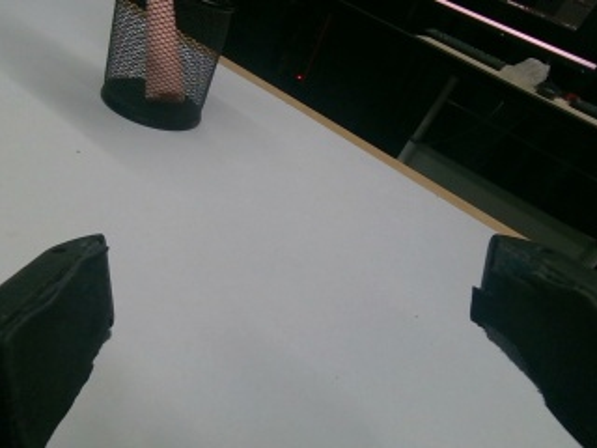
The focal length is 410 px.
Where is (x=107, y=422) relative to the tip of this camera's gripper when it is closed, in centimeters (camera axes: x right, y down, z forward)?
(-6.3, 6.1, 1.8)

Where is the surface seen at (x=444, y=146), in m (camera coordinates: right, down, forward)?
(0.601, -0.321, 1.740)

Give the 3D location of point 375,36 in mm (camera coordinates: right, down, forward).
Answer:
(208, -512, 1128)

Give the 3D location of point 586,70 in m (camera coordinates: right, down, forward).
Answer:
(0.930, -0.501, 1.403)

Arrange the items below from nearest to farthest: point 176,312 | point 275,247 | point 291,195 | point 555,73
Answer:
point 176,312 < point 275,247 < point 291,195 < point 555,73

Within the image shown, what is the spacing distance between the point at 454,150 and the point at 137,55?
1.652 m

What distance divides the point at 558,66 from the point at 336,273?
1.549 metres

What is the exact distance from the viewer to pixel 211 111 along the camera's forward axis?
375mm

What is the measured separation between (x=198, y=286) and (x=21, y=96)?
0.649 feet

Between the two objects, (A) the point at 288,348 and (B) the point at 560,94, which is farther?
(B) the point at 560,94

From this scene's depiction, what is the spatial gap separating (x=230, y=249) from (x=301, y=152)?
17.9 centimetres

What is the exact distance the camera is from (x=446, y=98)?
160.3cm

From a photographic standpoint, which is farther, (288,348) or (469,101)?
(469,101)

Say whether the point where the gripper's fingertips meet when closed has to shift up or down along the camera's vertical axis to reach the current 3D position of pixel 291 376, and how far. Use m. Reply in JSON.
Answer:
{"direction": "down", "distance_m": 0.060}

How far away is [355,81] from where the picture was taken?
1740 millimetres

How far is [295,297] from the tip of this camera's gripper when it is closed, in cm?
11.1

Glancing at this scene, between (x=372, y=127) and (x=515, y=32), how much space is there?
0.584 metres

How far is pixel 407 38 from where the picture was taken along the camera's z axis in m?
1.096

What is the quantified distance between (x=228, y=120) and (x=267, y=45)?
1516 mm

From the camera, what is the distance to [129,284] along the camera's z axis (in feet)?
0.588

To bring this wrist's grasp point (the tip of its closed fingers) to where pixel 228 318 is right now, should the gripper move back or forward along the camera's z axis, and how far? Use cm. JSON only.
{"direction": "forward", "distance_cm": 7.6}

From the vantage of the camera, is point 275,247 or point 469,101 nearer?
point 275,247

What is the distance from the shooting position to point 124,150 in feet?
0.860

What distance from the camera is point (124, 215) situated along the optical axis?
0.213 metres

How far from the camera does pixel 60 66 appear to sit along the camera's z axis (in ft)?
1.056

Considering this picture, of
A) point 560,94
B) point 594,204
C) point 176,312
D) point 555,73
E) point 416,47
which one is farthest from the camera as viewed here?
point 594,204

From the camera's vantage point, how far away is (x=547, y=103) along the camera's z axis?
101.7 centimetres
